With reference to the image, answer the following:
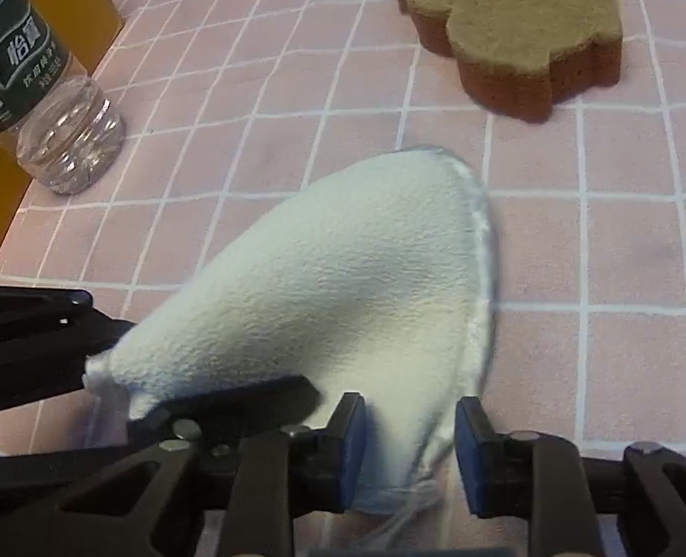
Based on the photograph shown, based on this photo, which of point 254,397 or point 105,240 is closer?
point 254,397

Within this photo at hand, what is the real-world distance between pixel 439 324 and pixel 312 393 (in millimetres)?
46

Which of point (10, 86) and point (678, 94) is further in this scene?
point (10, 86)

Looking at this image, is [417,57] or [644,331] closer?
[644,331]

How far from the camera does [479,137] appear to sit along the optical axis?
0.727 ft

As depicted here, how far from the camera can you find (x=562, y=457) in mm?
88

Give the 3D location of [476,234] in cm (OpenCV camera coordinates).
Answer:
(4.4, -1.5, 18.2)

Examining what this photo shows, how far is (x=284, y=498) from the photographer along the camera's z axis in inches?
3.08

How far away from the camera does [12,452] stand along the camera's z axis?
228 millimetres

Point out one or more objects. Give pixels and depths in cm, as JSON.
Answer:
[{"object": "brown cloud-shaped sponge", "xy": [510, 1], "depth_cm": 21.1}, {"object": "white terry cloth", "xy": [340, 290], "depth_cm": 16.5}]

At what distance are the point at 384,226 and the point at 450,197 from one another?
0.090 feet

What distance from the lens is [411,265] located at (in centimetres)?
17.2

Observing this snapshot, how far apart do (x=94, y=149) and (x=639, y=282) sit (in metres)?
0.274

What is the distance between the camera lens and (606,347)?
16.7cm

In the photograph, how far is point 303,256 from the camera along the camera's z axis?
6.35 inches

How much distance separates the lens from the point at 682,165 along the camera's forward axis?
186 millimetres

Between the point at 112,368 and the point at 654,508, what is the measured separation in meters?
0.133

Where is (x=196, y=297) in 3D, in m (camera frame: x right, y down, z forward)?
(-0.041, 0.005, 0.152)
